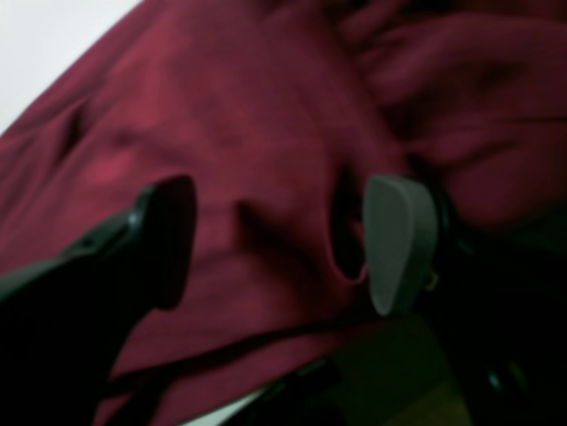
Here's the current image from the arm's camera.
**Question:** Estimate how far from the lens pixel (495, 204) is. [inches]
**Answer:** I'd say 4.6 in.

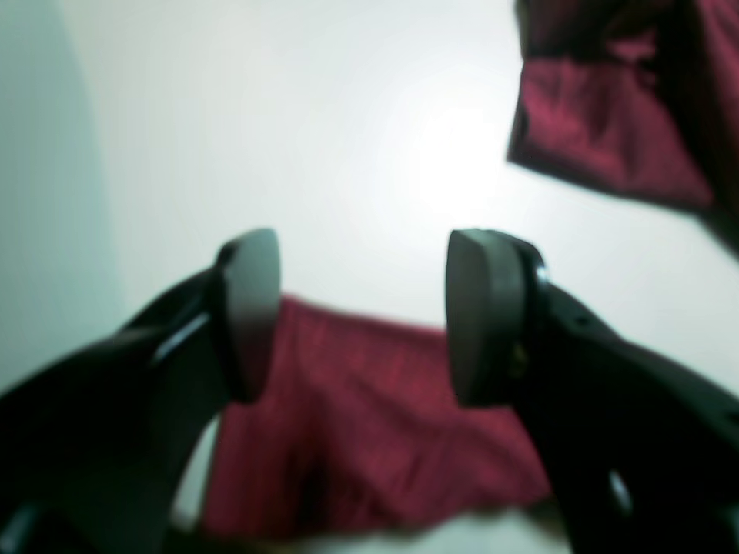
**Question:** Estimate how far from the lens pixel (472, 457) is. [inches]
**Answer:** I'd say 7.3 in.

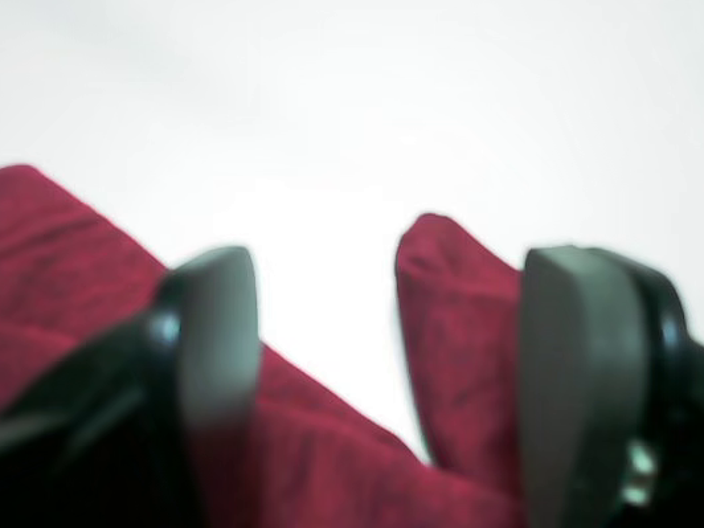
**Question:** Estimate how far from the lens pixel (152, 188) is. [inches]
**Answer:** I'd say 7.0 in.

